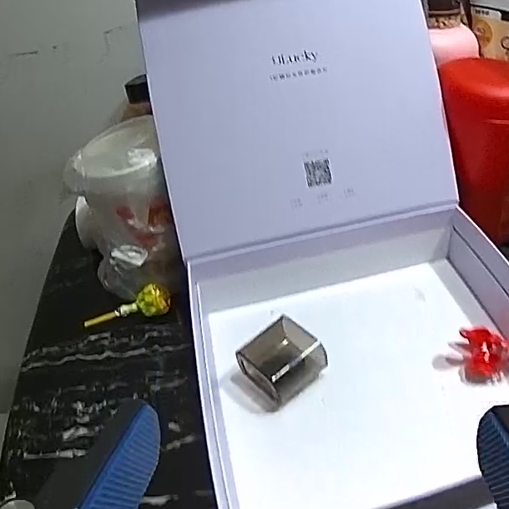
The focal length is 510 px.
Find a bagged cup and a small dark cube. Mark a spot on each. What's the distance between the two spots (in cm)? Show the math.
Bagged cup: at (118, 191), depth ≈ 36.6 cm
Small dark cube: at (281, 361), depth ≈ 32.8 cm
Gap across the image ≈ 17.4 cm
Depth gap = 36.6 − 32.8 = 3.8 cm
Total distance = √(gap across the image² + depth gap²) = √(17.4² + 3.8²) = 17.8 cm
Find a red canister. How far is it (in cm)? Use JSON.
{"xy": [496, 142], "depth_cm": 38.2}
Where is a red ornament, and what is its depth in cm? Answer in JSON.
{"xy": [485, 354], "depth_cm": 33.6}
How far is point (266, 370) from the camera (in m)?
0.33
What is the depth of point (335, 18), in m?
0.36
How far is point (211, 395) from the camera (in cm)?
31.3
